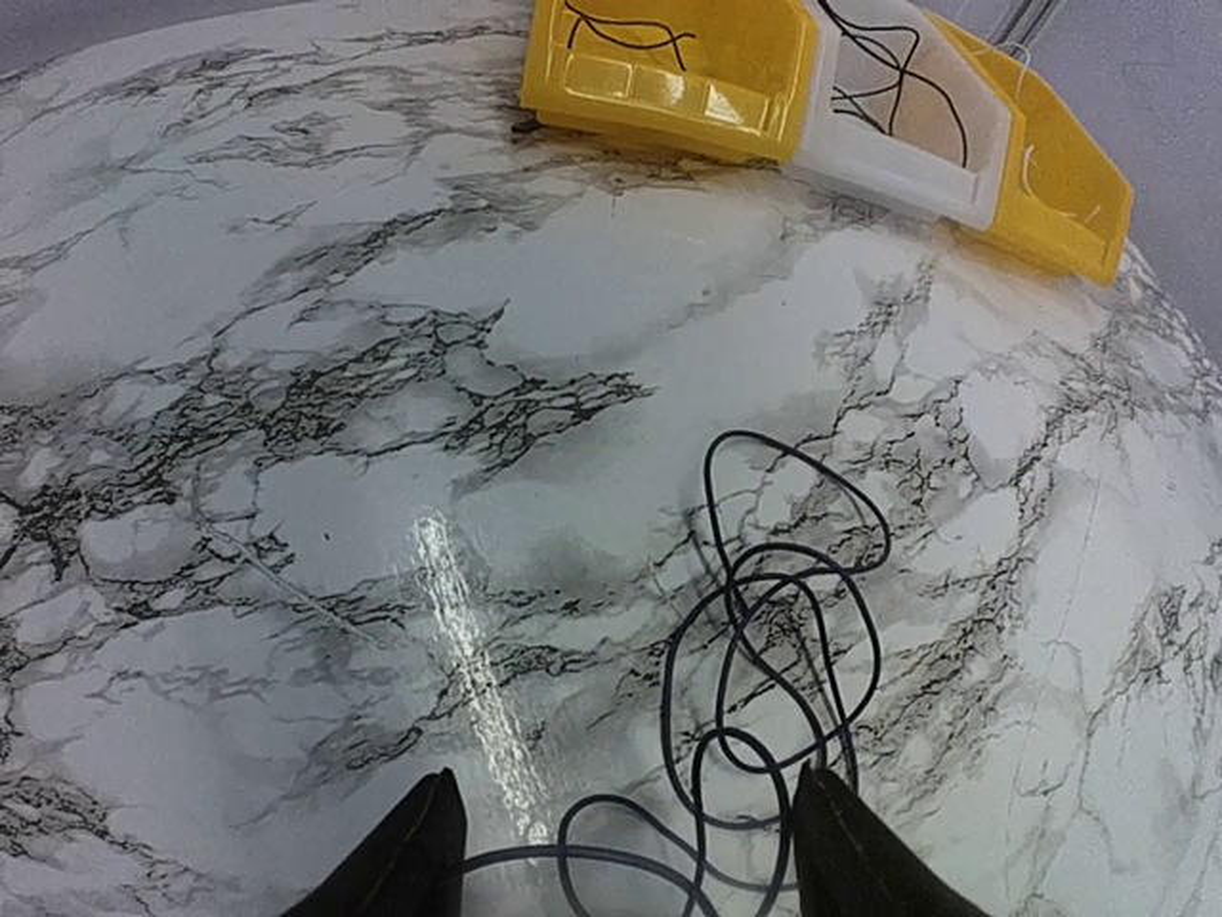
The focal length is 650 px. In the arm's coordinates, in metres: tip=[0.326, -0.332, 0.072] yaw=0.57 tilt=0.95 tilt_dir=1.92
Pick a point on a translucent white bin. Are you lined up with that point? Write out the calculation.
Translucent white bin: pixel (913, 172)
Going straight down, the gripper lands at: (560, 798)
Gap right in the picture ≈ 0.153 m
Gap up in the picture ≈ 0.251 m
Picture right, in the arm's axes = (cos(yaw), sin(yaw)) = (cos(0.57), sin(0.57)) = (0.842, 0.540)
Picture up, in the arm's axes = (-sin(yaw), cos(yaw)) = (-0.540, 0.842)
Move = gap right · picture right + gap up · picture up = 0.153 · (0.842, 0.540) + 0.251 · (-0.540, 0.842) = (-0.007, 0.294) m
Goal = tip + move = (0.326, -0.332) + (-0.007, 0.294) = (0.319, -0.038) m
Distance to move = √((-0.007)² + 0.294²) = 0.294 m
Lined up (within 0.02 m)? 0.294 ≥ 0.02, so no
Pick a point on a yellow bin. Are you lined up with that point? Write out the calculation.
Yellow bin: pixel (592, 71)
Going straight down, the gripper lands at: (560, 798)
Gap right in the picture ≈ -0.005 m (measured parallel to the ground, though from here the point appears right of the landing spot)
Gap up in the picture ≈ 0.252 m
Picture right, in the arm's axes = (cos(yaw), sin(yaw)) = (cos(0.57), sin(0.57)) = (0.842, 0.540)
Picture up, in the arm's axes = (-sin(yaw), cos(yaw)) = (-0.540, 0.842)
Move = gap right · picture right + gap up · picture up = -0.005 · (0.842, 0.540) + 0.252 · (-0.540, 0.842) = (-0.140, 0.209) m
Goal = tip + move = (0.326, -0.332) + (-0.140, 0.209) = (0.186, -0.123) m
Distance to move = √((-0.140)² + 0.209²) = 0.252 m
Lined up (within 0.02 m)? 0.252 ≥ 0.02, so no
